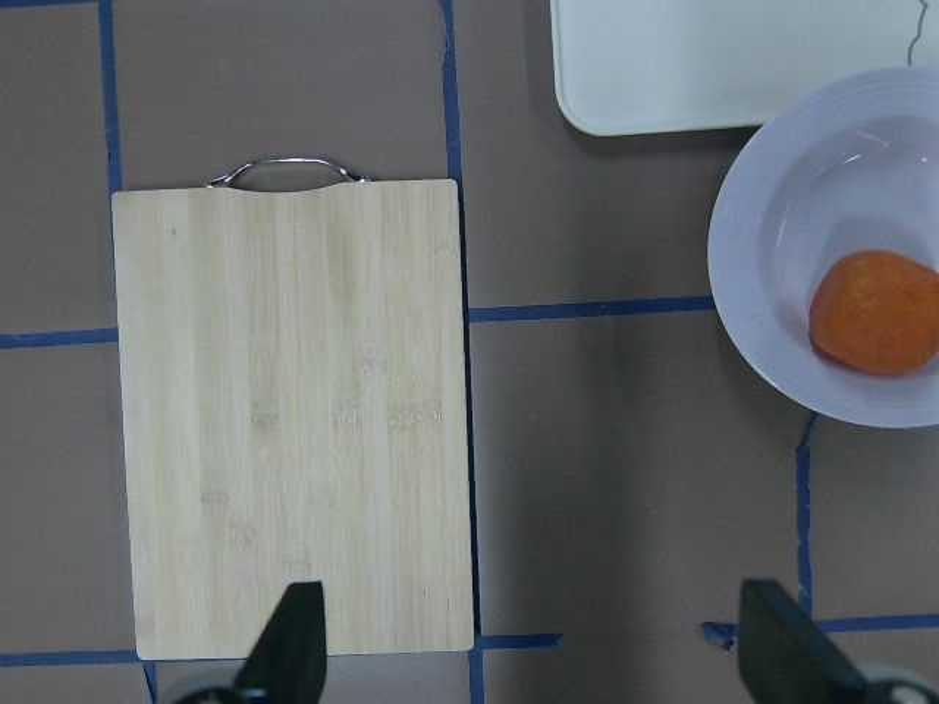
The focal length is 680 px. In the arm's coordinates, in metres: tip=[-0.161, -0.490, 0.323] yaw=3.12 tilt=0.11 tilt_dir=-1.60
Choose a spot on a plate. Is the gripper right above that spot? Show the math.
Plate: at (837, 179)
Going straight down, the gripper lands at: (495, 434)
Error right in the picture ≈ 0.231 m
Error up in the picture ≈ 0.170 m
Picture right, in the arm's axes = (cos(yaw), sin(yaw)) = (cos(3.12), sin(3.12)) = (-1.000, 0.022)
Picture up, in the arm's axes = (-sin(yaw), cos(yaw)) = (-0.022, -1.000)
Move = error right * picture right + error up * picture up = 0.231 * (-1.000, 0.022) + 0.170 * (-0.022, -1.000) = (-0.235, -0.165) m
New position = tip + move = (-0.161, -0.490) + (-0.235, -0.165) = (-0.396, -0.655) m
Distance to move = sqrt((-0.235)^2 + (-0.165)^2) = 0.287 m
Lined up (within 0.02 m)? 0.287 >= 0.02, so no
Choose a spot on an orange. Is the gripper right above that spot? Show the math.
Orange: at (875, 304)
Going straight down, the gripper lands at: (495, 434)
Error right in the picture ≈ 0.240 m
Error up in the picture ≈ 0.084 m
Picture right, in the arm's axes = (cos(yaw), sin(yaw)) = (cos(3.12), sin(3.12)) = (-1.000, 0.022)
Picture up, in the arm's axes = (-sin(yaw), cos(yaw)) = (-0.022, -1.000)
Move = error right * picture right + error up * picture up = 0.240 * (-1.000, 0.022) + 0.084 * (-0.022, -1.000) = (-0.242, -0.079) m
New position = tip + move = (-0.161, -0.490) + (-0.242, -0.079) = (-0.403, -0.569) m
Distance to move = sqrt((-0.242)^2 + (-0.079)^2) = 0.255 m
Lined up (within 0.02 m)? 0.255 >= 0.02, so no
